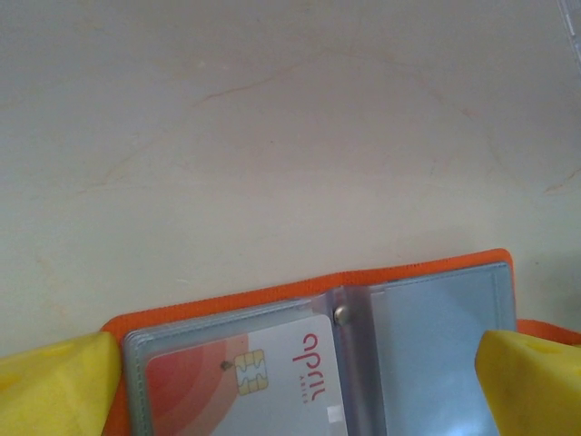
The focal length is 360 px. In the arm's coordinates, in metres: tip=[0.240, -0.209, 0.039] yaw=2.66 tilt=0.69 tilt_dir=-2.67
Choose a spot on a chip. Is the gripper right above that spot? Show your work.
Chip: pixel (251, 372)
Spot straight below the gripper: (280, 341)
Offset right in the image ≈ -0.009 m
Offset up in the image ≈ -0.008 m
Image right, in the arm's axes = (cos(yaw), sin(yaw)) = (cos(2.66), sin(2.66)) = (-0.886, 0.463)
Image up, in the arm's axes = (-sin(yaw), cos(yaw)) = (-0.463, -0.886)
Move = offset right × image right + offset up × image up = -0.009 × (-0.886, 0.463) + (-0.008) × (-0.463, -0.886) = (0.012, 0.003) m
Goal = tip + move = (0.240, -0.209) + (0.012, 0.003) = (0.252, -0.206) m
Distance to move = √(0.012² + 0.003²) = 0.012 m
Lined up (within 0.02 m)? 0.012 < 0.02, so yes
